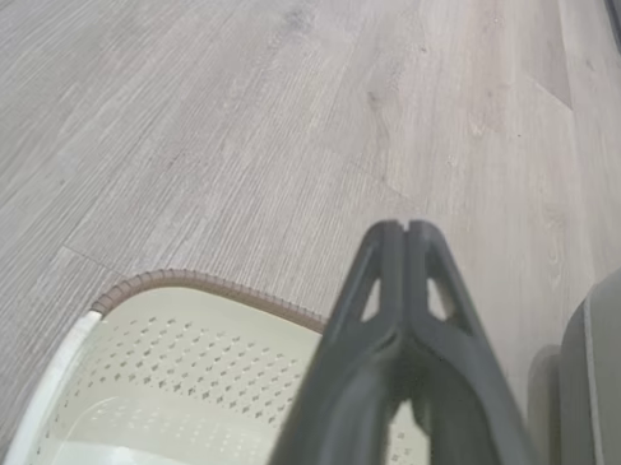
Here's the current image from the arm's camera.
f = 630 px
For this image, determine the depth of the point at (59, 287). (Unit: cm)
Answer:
56.5 cm
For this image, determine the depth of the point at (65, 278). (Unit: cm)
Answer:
57.2 cm
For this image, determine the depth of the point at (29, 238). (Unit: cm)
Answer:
57.4 cm
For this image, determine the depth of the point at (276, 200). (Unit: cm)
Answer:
73.6 cm
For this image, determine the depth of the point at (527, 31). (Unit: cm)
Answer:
143.5 cm
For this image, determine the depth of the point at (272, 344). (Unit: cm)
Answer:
49.1 cm
